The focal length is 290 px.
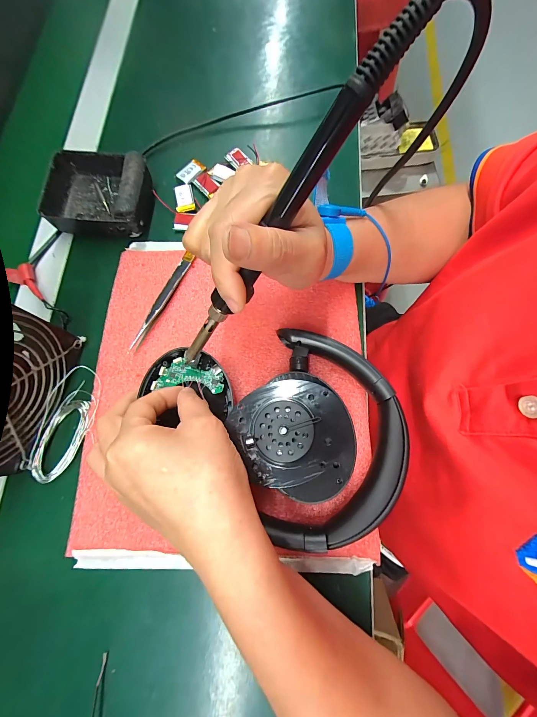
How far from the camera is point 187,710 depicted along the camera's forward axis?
0.646 feet

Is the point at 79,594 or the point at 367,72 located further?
the point at 79,594

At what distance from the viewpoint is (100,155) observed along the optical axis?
11.54 inches

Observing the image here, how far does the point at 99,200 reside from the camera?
30.7 centimetres

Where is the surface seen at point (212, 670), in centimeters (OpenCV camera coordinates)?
(-4.0, 21.9, 20.3)

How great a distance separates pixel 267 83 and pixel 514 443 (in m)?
0.449

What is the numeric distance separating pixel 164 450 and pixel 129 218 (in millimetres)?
230

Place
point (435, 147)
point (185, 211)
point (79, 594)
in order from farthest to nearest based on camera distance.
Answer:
point (435, 147) → point (185, 211) → point (79, 594)

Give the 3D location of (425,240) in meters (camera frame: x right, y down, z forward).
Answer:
(0.134, -0.100, 0.247)

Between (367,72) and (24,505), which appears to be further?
(24,505)

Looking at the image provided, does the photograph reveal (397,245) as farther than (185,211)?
No

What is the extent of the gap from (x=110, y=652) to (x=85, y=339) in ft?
0.793

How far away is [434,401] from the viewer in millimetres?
209

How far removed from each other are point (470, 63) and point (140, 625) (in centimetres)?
38.5

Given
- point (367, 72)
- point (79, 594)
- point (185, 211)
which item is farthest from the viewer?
point (185, 211)

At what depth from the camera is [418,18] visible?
0.100 m

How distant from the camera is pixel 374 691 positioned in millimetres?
144

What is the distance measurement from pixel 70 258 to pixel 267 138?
0.253 metres

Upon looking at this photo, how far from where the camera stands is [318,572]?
216 millimetres

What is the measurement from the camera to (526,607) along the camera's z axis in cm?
14.0

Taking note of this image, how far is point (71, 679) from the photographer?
20.5 centimetres

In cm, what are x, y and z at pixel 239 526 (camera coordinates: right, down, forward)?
(-1.4, 8.3, 14.2)

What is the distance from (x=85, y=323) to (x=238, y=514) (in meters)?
0.235
